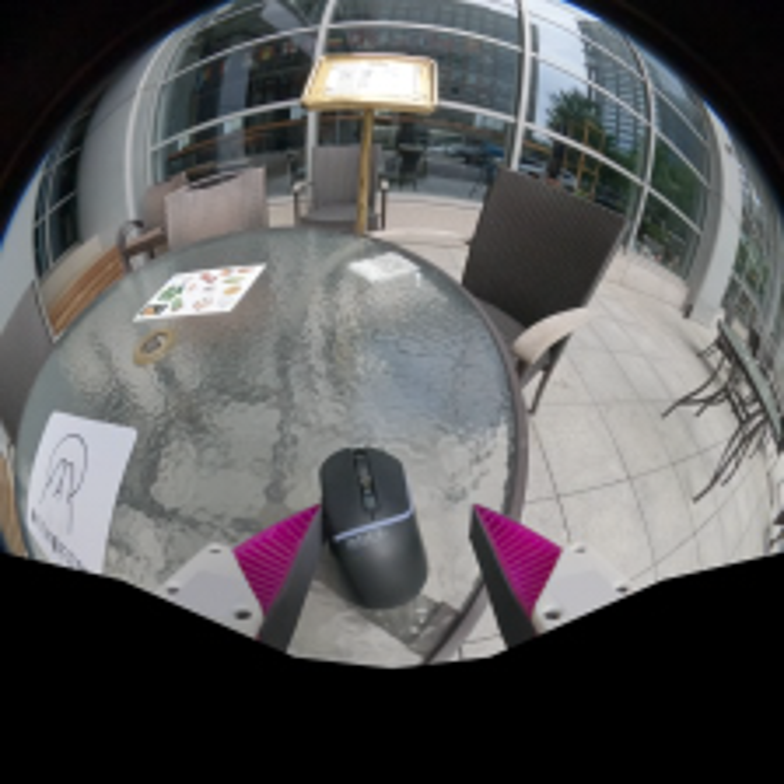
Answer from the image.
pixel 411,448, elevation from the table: 0 mm
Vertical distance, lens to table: 214 mm
